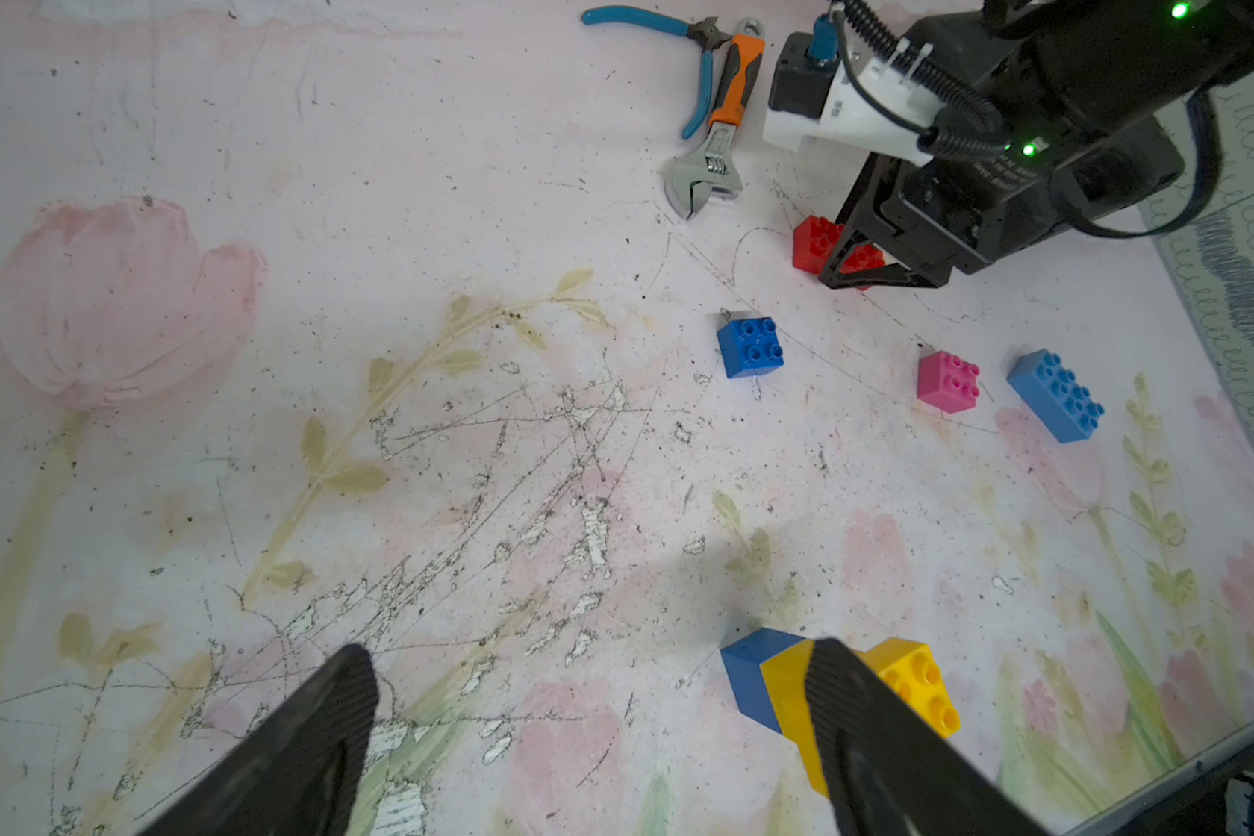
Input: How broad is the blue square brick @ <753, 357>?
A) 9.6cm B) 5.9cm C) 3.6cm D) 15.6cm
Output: C)
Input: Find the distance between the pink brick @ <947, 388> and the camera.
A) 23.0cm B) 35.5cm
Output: B)
